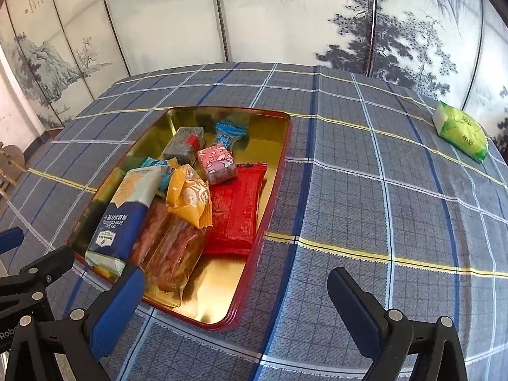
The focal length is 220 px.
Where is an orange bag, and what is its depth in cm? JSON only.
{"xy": [191, 195], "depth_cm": 17.0}
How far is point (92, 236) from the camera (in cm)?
18.7
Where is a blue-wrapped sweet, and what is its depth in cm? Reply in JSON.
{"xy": [229, 134], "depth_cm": 27.4}
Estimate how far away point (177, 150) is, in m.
0.252
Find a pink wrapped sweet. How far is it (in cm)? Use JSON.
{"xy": [219, 162], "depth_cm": 21.4}
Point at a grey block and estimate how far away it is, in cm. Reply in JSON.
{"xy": [185, 143], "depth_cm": 26.0}
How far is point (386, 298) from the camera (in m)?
0.147
